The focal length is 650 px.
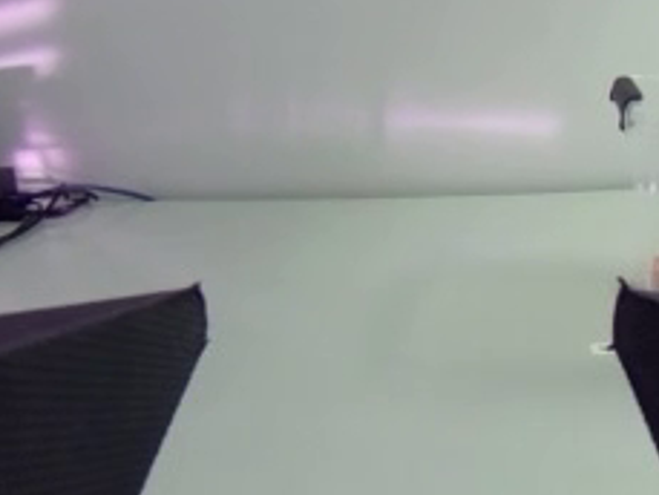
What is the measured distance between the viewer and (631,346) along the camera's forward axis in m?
0.10

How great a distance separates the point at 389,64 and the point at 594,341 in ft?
1.44

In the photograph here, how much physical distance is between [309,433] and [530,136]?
52.4cm

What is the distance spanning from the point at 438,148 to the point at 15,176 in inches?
22.86

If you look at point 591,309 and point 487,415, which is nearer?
point 487,415

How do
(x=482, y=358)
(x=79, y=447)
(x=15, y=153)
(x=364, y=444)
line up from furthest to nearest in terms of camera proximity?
(x=15, y=153)
(x=482, y=358)
(x=364, y=444)
(x=79, y=447)

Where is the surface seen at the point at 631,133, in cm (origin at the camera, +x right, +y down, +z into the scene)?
(17.8, -6.4, 35.2)

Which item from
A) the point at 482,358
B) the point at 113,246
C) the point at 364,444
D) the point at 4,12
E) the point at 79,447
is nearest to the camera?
the point at 79,447

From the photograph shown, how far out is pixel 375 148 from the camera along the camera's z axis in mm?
794

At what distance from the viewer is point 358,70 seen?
76.1 cm

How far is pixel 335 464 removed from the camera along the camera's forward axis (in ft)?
1.17

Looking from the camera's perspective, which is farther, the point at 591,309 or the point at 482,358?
the point at 591,309

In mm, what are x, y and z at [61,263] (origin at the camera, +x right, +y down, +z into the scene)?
(-281, 25, 648)

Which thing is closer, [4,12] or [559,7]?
[559,7]

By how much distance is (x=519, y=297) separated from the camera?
52.6 centimetres

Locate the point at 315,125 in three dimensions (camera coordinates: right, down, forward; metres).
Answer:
(-0.019, -0.149, 0.792)

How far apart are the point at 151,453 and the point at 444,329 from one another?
41.5cm

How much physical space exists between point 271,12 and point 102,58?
237 mm

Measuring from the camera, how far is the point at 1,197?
2.579 ft

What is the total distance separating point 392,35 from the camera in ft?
2.43

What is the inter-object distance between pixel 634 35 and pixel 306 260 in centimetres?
48.2

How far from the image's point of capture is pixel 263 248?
662 millimetres

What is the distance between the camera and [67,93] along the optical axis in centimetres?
81.2
